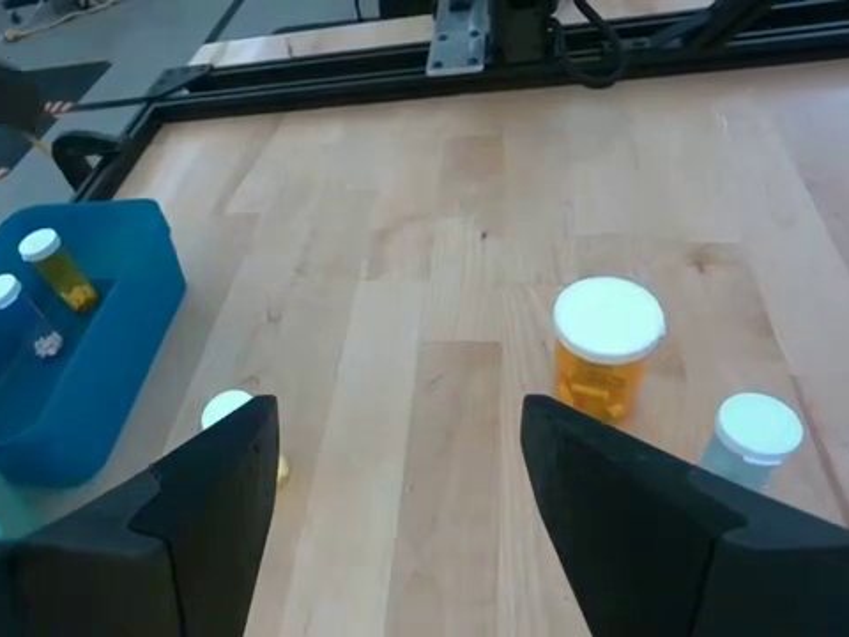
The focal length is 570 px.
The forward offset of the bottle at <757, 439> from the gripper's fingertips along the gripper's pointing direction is 8.5 cm.
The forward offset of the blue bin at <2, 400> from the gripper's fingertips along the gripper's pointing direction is 24.3 cm.
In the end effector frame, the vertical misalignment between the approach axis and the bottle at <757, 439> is 5.5 cm down.
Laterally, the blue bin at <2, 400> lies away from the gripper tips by 24.4 cm to the left.
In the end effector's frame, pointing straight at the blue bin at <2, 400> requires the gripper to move down.
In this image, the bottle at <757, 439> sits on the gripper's right.
